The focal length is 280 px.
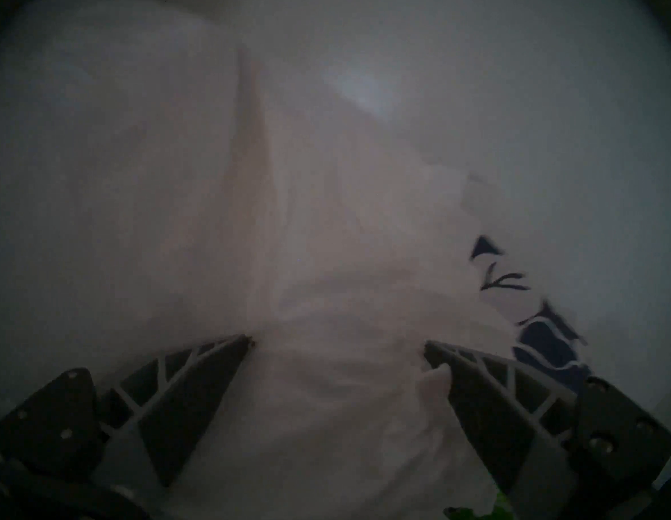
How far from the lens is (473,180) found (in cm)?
27.3

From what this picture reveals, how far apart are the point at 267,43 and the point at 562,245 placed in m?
0.385

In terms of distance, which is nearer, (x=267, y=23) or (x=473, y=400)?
(x=473, y=400)

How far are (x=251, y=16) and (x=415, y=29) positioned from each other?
17.5 centimetres

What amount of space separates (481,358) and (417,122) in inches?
9.91

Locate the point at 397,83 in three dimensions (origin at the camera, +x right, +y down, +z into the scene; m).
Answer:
(0.061, -0.174, 0.259)

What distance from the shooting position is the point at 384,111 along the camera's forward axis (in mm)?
269

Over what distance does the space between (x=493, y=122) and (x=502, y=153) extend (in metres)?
0.032

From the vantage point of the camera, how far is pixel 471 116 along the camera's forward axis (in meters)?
0.255

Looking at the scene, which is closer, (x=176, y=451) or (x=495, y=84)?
(x=176, y=451)

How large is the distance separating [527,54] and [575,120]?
0.266 ft

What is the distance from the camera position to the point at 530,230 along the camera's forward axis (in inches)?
10.82

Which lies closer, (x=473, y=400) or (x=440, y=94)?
(x=473, y=400)

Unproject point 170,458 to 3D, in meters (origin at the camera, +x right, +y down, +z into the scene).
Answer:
(-0.044, 0.053, 0.063)

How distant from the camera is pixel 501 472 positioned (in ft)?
0.202

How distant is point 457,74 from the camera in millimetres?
245

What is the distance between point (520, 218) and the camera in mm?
274

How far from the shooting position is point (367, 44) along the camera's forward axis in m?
0.252

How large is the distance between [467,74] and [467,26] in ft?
0.162

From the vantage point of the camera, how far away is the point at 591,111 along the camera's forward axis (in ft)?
0.734

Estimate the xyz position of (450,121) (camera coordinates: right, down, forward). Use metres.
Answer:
(0.113, -0.137, 0.260)
